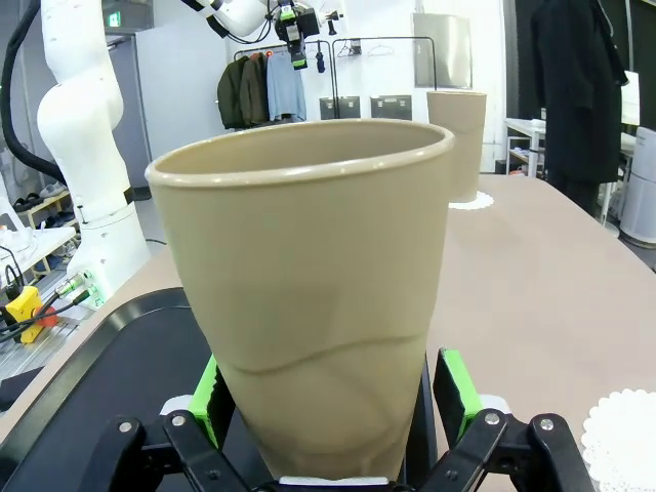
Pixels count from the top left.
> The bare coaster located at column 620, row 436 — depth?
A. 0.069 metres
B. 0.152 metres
B
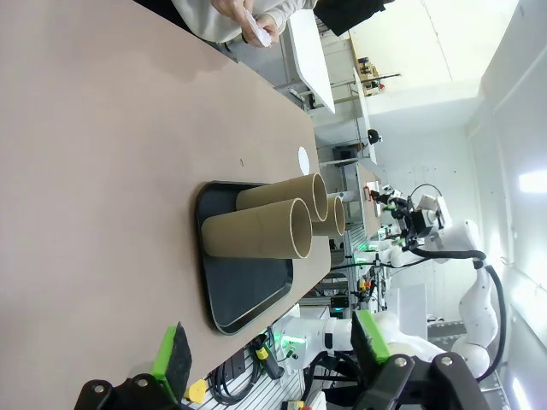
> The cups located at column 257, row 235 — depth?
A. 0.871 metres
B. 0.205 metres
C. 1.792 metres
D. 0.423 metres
D
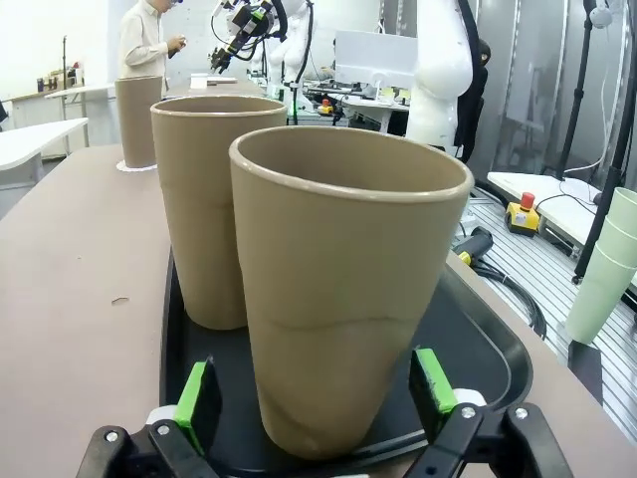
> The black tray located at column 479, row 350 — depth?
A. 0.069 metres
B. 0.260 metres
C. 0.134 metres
B
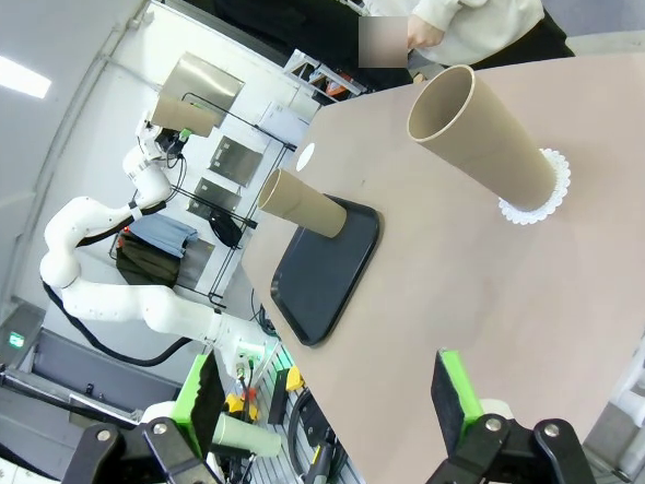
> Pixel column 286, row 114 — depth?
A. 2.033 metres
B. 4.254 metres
B
